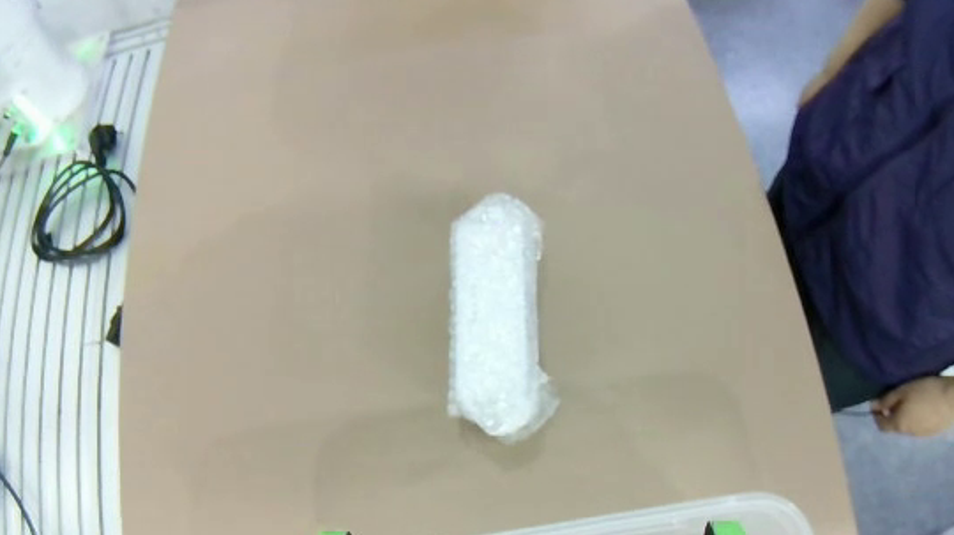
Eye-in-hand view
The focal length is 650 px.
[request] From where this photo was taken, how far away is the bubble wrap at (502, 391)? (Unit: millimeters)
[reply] The bubble wrap at (502, 391) is at a depth of 411 millimeters.
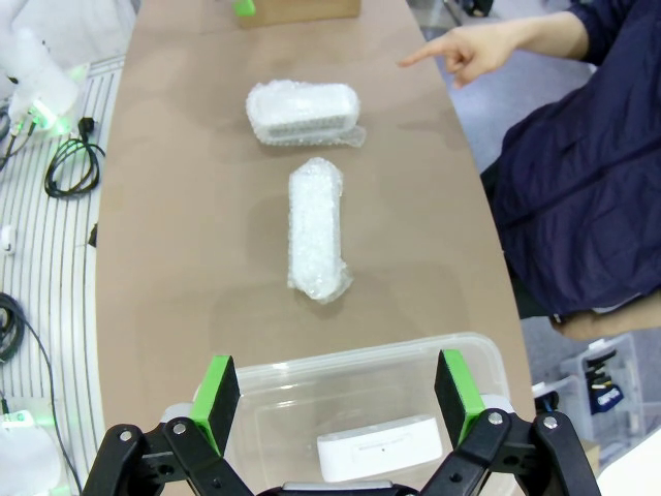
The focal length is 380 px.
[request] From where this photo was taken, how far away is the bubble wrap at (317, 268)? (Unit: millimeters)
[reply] The bubble wrap at (317, 268) is at a depth of 413 millimeters.
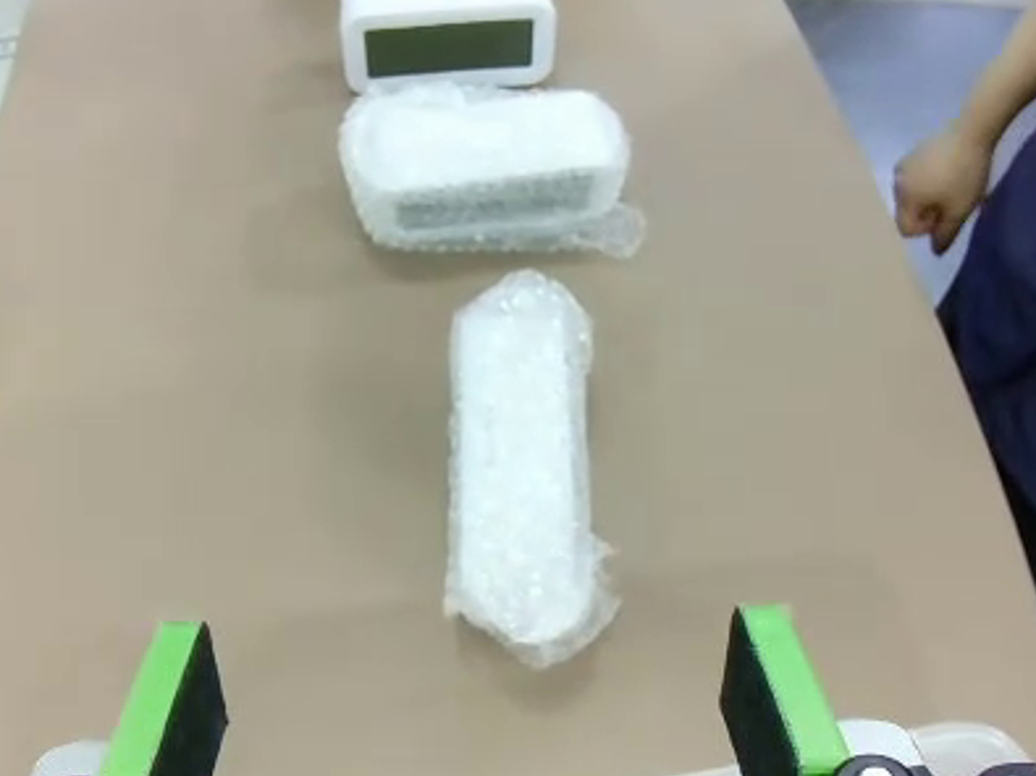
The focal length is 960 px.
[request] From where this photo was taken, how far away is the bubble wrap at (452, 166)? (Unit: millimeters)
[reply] The bubble wrap at (452, 166) is at a depth of 487 millimeters.
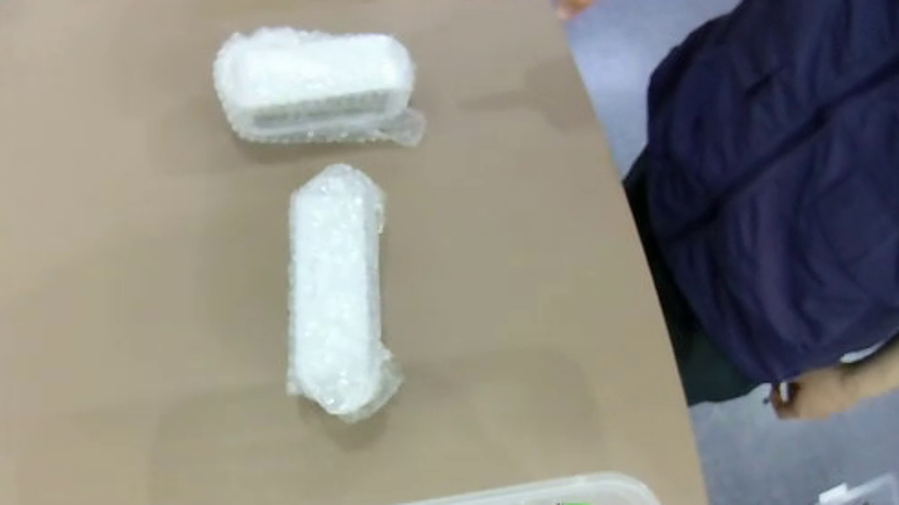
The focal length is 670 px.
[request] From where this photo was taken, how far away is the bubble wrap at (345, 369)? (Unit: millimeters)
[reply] The bubble wrap at (345, 369) is at a depth of 410 millimeters.
